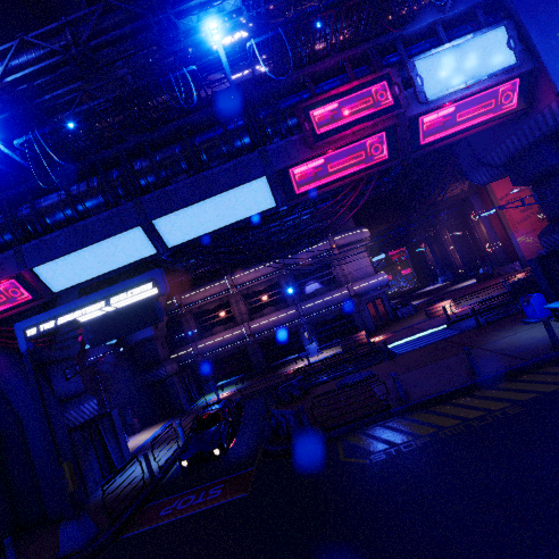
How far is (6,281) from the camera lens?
44.6ft

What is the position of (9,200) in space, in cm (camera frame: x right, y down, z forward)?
(-1061, -311, 1379)

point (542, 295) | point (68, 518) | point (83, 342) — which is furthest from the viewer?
point (83, 342)

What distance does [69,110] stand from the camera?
2705 cm

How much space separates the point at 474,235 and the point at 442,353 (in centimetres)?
3271

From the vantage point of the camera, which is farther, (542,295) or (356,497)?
(542,295)

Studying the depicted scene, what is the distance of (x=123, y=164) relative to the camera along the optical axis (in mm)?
13316

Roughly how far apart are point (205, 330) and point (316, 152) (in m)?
24.4

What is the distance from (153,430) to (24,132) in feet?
76.1

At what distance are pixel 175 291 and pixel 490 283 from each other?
30443 millimetres

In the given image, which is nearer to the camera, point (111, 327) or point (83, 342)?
point (111, 327)

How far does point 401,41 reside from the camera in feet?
44.4

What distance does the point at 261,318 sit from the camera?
107 ft

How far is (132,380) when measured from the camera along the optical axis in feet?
98.3

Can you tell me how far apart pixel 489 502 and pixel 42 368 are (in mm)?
18200

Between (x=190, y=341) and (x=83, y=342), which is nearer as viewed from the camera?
(x=83, y=342)

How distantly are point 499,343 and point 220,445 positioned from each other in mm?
12409

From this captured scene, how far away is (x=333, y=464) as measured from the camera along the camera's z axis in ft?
36.2

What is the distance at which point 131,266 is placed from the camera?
14.4 m

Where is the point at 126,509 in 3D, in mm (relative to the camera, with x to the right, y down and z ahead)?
(-5366, 8020, 12785)

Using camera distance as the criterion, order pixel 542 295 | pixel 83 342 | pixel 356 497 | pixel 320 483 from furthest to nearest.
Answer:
pixel 83 342 → pixel 542 295 → pixel 320 483 → pixel 356 497

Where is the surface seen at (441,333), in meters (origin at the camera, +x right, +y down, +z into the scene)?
(10.05, 3.33, 23.19)

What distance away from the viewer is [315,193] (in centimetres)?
1409
